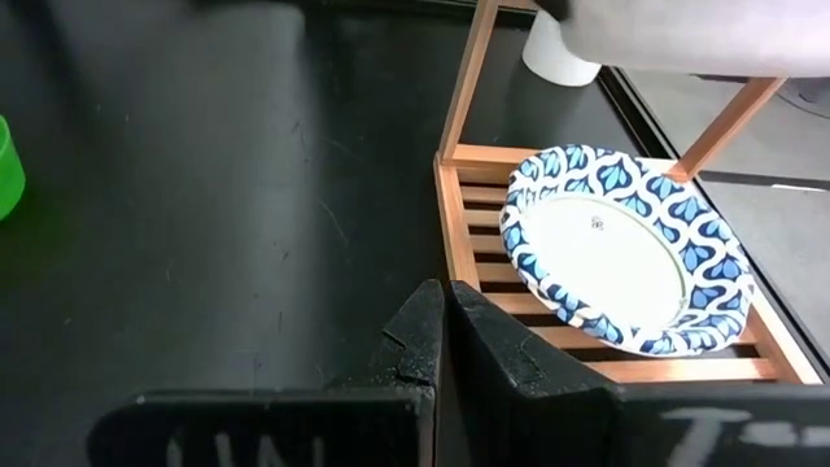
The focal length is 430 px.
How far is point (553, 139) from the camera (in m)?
0.46
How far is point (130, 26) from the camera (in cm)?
48.2
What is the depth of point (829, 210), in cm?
202.0
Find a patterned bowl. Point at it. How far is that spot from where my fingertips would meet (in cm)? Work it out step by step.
Where the fingertips would meet: pixel (452, 308), depth ~ 10.9 cm
Patterned bowl: pixel (627, 254), depth ~ 33.8 cm
Ahead = object depth - fingertip depth = 33.8 - 10.9 = 22.9 cm
Right of the fingertips ~ 16.3 cm
Down from the fingertips ~ -0.4 cm
Distance = sqrt(ahead**2 + right**2 + down**2) = sqrt(22.9**2 + 16.3**2 + (-0.4)**2) = 28.1 cm
